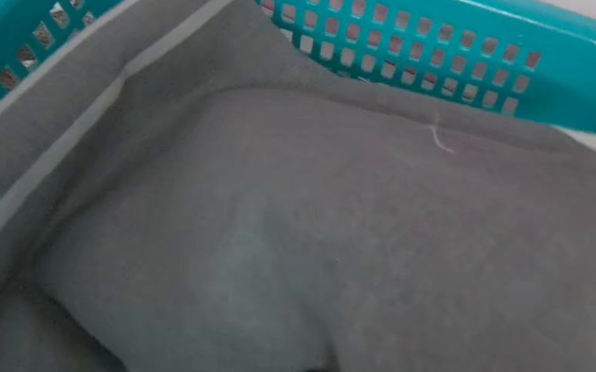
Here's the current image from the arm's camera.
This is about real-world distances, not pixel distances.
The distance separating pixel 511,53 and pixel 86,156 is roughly 7.1 in.
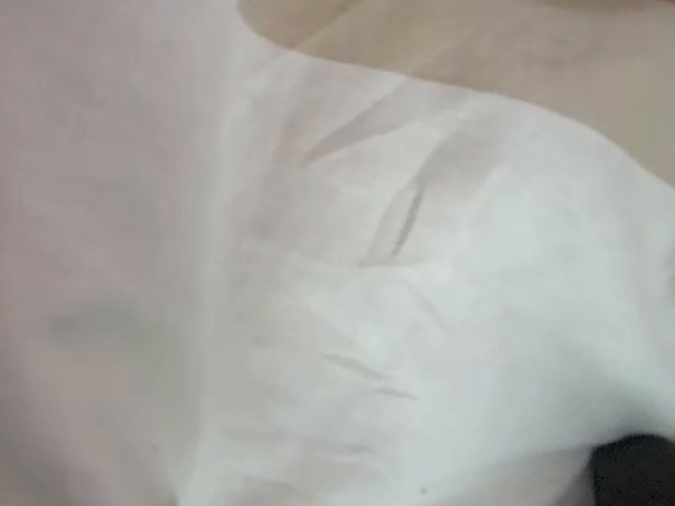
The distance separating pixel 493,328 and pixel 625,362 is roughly 1.2 in.
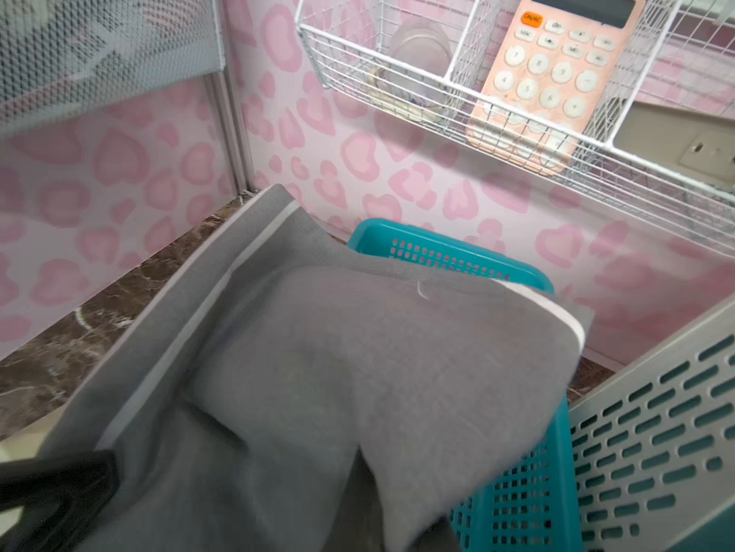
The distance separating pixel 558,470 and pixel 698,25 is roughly 14.0 in.
